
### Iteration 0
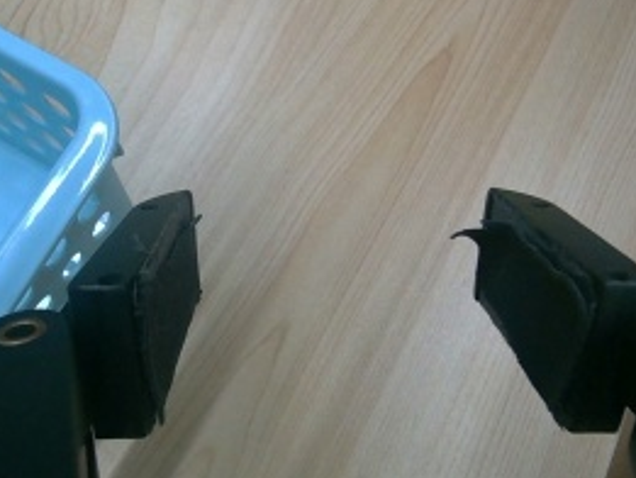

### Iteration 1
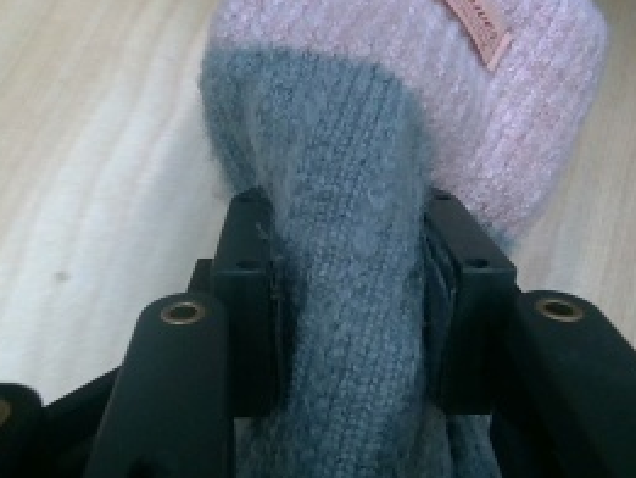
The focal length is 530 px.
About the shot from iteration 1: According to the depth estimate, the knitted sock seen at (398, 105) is 3.4 inches from the camera.
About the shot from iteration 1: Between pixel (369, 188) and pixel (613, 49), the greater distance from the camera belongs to pixel (613, 49).
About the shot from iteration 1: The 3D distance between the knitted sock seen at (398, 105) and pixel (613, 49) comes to 6.9 inches.
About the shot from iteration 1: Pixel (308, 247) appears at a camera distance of 3.3 inches.
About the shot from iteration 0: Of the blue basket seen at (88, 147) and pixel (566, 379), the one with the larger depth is the blue basket seen at (88, 147).
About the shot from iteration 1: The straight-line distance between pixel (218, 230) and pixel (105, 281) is 1.6 inches.
